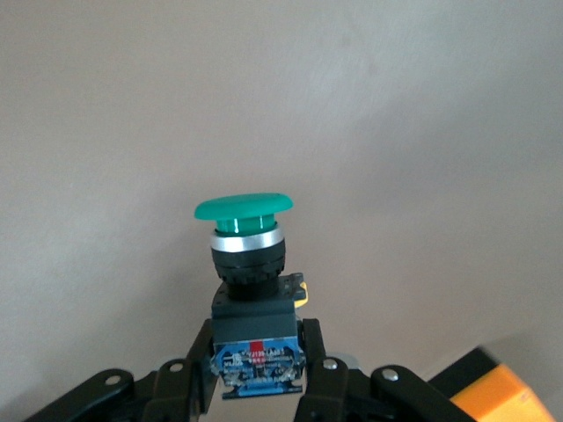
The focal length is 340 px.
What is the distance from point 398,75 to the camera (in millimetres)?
284

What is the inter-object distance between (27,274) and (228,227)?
0.901 ft

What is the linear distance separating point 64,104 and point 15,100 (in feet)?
0.128

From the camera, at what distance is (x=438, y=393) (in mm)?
99

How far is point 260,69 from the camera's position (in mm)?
279

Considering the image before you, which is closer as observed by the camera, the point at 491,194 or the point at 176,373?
the point at 176,373

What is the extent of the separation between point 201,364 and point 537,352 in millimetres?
368

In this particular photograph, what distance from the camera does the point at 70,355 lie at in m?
0.319

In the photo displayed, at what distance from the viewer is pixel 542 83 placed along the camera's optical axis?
28.9 cm

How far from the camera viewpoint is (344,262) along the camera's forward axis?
0.313 meters

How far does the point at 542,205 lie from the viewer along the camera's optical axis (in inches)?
12.19

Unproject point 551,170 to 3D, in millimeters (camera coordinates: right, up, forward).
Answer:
(241, 38, 304)

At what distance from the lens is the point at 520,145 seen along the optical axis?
0.979 ft

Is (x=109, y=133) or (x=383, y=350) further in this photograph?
(x=383, y=350)

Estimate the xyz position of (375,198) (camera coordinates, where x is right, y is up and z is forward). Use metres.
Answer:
(0.081, 0.013, 0.303)

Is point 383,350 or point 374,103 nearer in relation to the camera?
point 374,103

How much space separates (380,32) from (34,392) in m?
0.454
